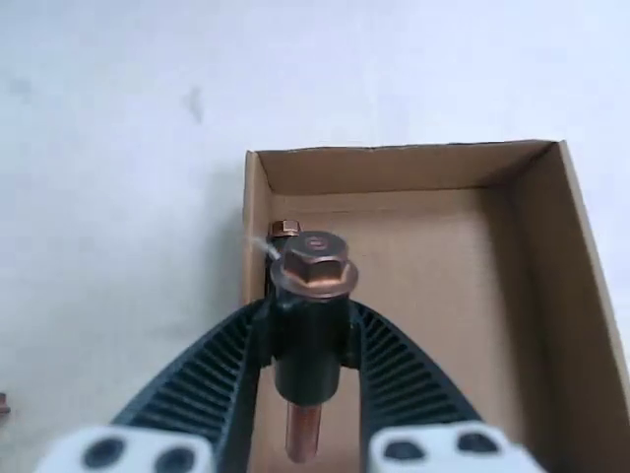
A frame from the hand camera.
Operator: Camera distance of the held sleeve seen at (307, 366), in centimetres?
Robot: That's 12.1 cm.
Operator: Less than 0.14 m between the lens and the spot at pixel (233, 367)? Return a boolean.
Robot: true
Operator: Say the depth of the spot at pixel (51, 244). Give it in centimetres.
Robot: Close to 24.3 cm.
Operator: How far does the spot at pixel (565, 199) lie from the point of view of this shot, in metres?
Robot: 0.205 m or so.
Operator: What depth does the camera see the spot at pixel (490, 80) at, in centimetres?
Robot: Maybe 28.0 cm.
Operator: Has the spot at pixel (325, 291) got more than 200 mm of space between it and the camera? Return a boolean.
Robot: false
